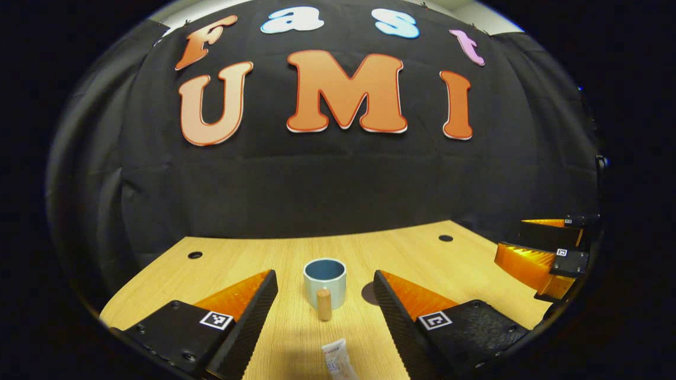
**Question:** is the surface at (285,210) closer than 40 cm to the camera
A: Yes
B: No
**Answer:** B

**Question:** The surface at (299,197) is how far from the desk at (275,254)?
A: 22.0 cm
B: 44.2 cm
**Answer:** A

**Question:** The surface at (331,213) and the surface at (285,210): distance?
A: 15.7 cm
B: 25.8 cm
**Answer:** A

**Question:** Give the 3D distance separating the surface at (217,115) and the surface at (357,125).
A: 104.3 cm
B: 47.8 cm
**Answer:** B

